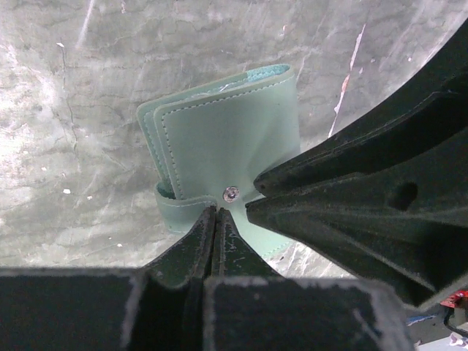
finger-to-green wallet at pixel (220,128) gap: 4.1 cm
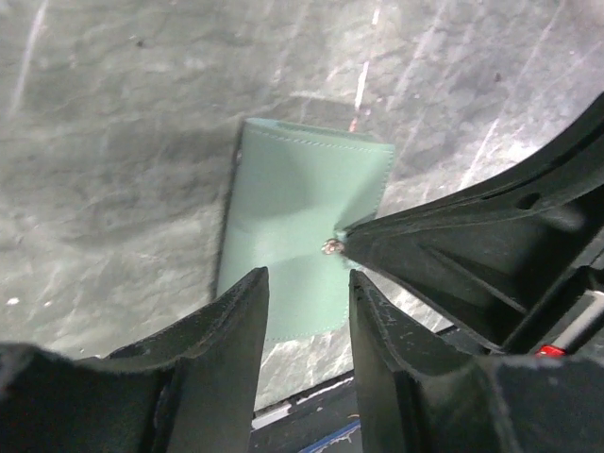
finger-to-green wallet at pixel (312,170) gap: 5.0 cm
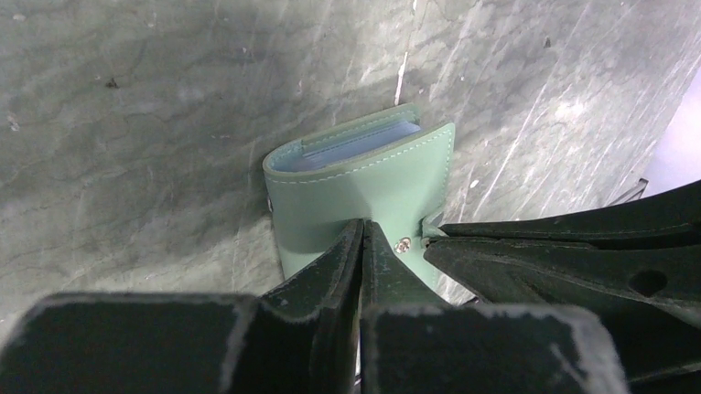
finger-to-green wallet at pixel (384,186) gap: 1.8 cm
